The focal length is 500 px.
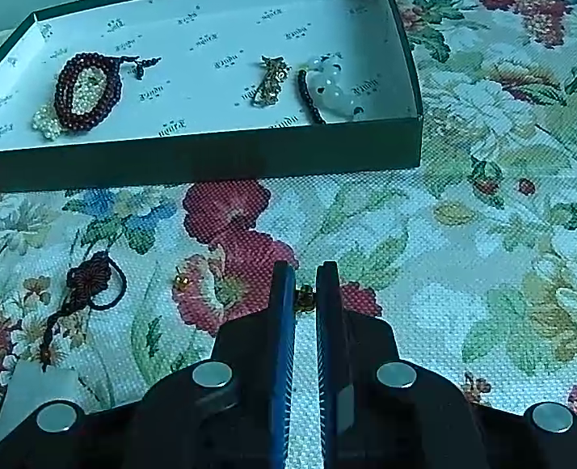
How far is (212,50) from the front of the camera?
1.196ft

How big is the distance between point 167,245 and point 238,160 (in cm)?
5.8

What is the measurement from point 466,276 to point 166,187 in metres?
0.17

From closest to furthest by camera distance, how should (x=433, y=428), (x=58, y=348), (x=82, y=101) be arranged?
(x=433, y=428), (x=58, y=348), (x=82, y=101)

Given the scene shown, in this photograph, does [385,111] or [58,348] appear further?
[385,111]

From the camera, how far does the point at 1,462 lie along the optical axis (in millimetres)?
62

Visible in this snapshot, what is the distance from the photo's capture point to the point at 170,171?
27.0cm

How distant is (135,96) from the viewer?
0.34 m

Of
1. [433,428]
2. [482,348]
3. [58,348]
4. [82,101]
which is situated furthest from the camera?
[82,101]

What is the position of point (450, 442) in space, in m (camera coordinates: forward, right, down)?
(0.067, 0.023, 0.032)

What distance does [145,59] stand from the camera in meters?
0.37

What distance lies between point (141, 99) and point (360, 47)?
16.4cm

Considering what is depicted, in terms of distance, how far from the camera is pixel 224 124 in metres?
0.30

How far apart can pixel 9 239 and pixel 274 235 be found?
0.17 metres

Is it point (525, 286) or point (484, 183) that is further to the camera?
point (484, 183)

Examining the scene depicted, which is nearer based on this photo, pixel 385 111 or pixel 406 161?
pixel 406 161

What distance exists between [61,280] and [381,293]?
164 millimetres

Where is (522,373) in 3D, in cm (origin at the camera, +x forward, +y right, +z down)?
(18.5, 9.5, 6.1)

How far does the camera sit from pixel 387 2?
1.091 feet

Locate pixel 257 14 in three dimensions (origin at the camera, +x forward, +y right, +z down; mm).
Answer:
(389, -27, -183)

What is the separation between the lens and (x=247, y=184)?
0.892 ft

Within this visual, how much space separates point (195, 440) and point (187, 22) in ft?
1.32

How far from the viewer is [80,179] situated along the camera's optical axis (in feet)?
0.92
